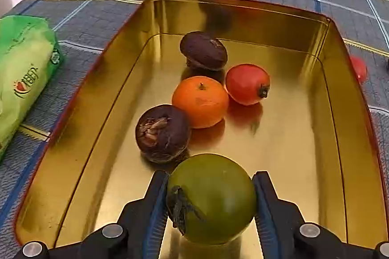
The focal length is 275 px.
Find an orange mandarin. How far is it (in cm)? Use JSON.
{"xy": [200, 102], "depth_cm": 17.7}
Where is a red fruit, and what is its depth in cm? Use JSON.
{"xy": [248, 84], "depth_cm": 19.3}
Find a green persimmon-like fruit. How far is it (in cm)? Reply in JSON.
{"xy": [214, 200], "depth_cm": 9.0}
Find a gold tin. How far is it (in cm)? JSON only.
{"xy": [356, 144], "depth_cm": 15.7}
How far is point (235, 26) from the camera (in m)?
0.255
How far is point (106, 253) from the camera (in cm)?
6.4
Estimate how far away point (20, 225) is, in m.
0.095
